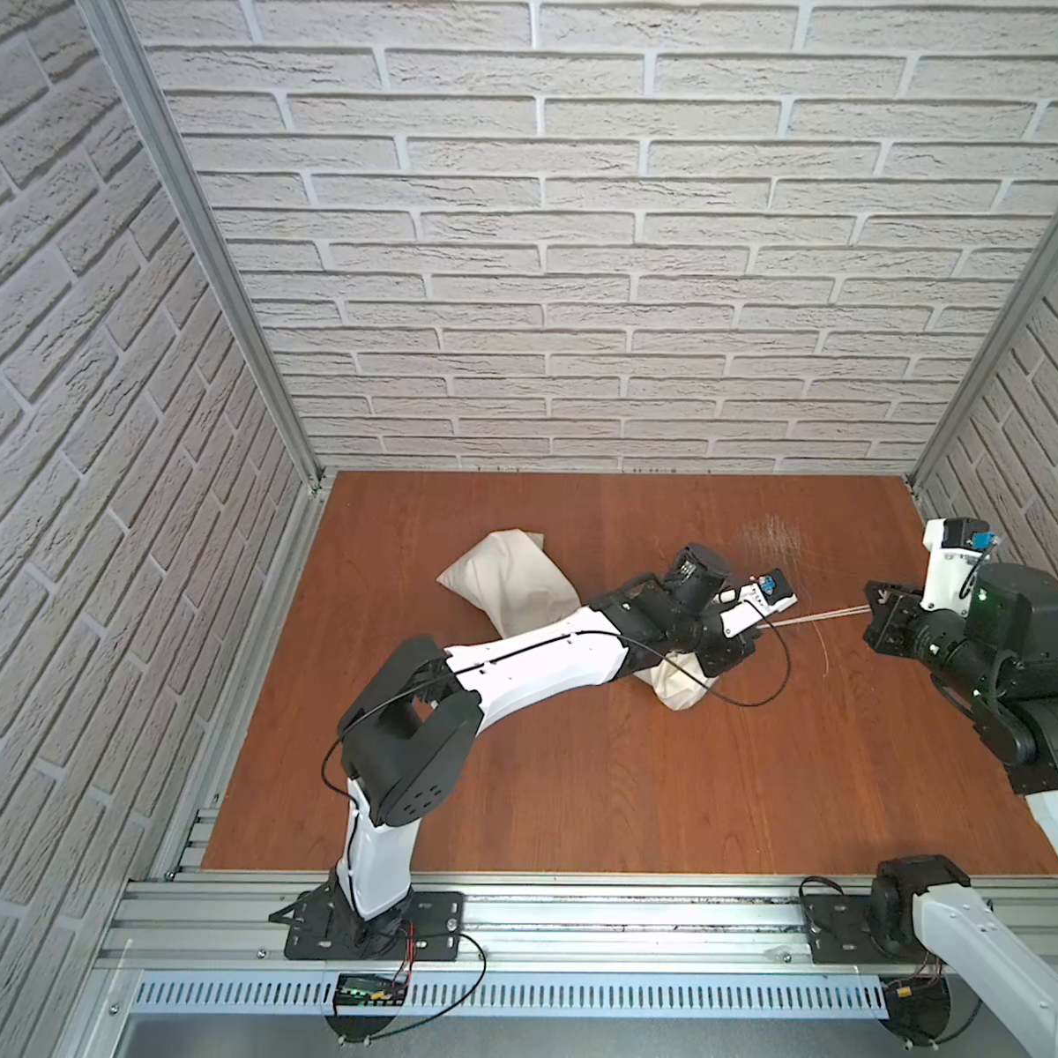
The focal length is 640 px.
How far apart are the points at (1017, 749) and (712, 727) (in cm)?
48.8
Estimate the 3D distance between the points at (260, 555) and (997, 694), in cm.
106.4
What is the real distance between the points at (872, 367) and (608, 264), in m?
0.489
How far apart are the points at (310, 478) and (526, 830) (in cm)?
79.3
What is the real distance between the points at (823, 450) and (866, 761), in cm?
59.1
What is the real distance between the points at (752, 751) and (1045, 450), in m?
0.616
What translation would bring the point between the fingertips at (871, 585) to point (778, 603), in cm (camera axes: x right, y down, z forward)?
-9.9, 2.1, 1.4
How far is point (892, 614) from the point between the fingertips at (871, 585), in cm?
11.0
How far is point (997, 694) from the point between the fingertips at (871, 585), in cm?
22.2
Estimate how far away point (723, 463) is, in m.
1.254
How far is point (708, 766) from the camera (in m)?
0.887
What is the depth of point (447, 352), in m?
1.062
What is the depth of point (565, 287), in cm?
97.4
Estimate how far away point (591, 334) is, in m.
1.039
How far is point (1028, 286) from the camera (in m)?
0.940
